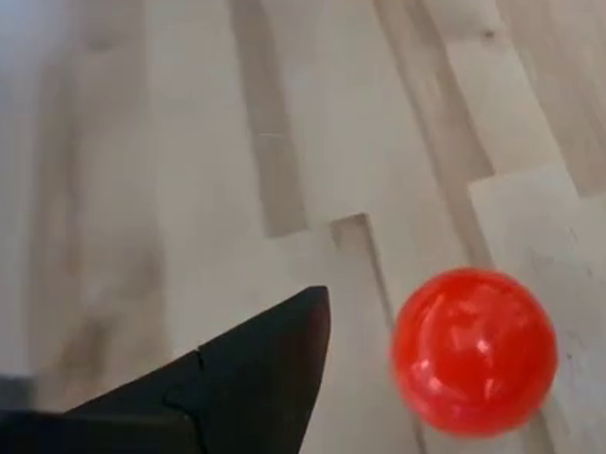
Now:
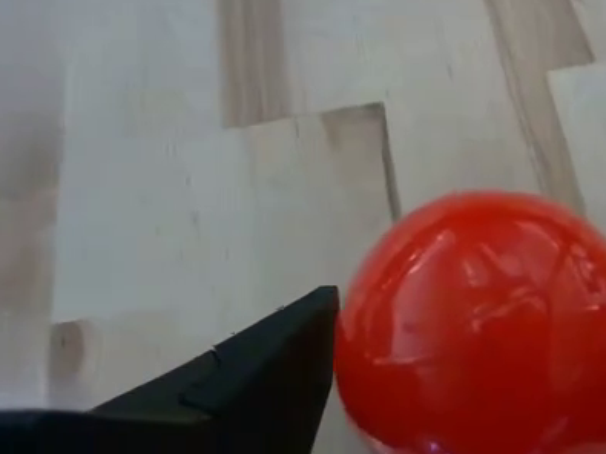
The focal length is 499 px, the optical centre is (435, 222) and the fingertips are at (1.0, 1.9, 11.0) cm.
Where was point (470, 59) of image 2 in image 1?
[417, 179]
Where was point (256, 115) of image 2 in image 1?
[287, 228]
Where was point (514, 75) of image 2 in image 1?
[445, 188]
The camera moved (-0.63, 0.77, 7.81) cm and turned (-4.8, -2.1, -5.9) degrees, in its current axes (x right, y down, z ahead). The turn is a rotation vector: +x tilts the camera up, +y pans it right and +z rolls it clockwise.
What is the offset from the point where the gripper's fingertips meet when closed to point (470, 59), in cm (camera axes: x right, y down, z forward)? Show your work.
Same point in image 1: (417, 179)
Lens distortion: small
Corrected for the turn = (417, 179) rotated by (4.8, 2.1, 5.9) degrees = (442, 136)
Shift in y = 136 - 59 = 77 px
Pixels from centre = 136 - 222 = -86 px
Depth = (focal length * move down - pixels from centre * move ahead) / shift = (499 * 0.77 - (-86) * 7.81) / 77 = (384.23 - (-671.66)) / 77 = 1055.89 / 77 = 13.7 cm
Right of the camera = (x - centre x) * depth / focal length = (470 - 435) * 13.7 / 499 = 1.0 cm
Down from the camera = (y - centre y) * depth / focal length = (59 - 222) * 13.7 / 499 = -4.5 cm
From the fingertips = (right, down, depth) - fingertips = (1.0, -4.5, 13.7) - (1.0, 1.9, 11.0) = (0.0, -6.4, 2.7) cm
Between the fingers? no
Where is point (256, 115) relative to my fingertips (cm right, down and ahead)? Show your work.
Same point in image 1: (287, 228)
Lens distortion: small
Corrected for the turn = (287, 228) rotated by (4.8, 2.1, 5.9) degrees = (308, 172)
Shift in y = 172 - 115 = 57 px
Pixels from centre = 172 - 222 = -50 px
Depth = (focal length * move down - pixels from centre * move ahead) / shift = (499 * 0.77 - (-50) * 7.81) / 57 = (384.23 - (-390.5)) / 57 = 774.73 / 57 = 13.6 cm
Right of the camera = (x - centre x) * depth / focal length = (256 - 435) * 13.6 / 499 = -4.9 cm
Down from the camera = (y - centre y) * depth / focal length = (115 - 222) * 13.6 / 499 = -2.9 cm
From the fingertips = (right, down, depth) - fingertips = (-4.9, -2.9, 13.6) - (1.0, 1.9, 11.0) = (-5.9, -4.8, 2.6) cm
Between the fingers? no
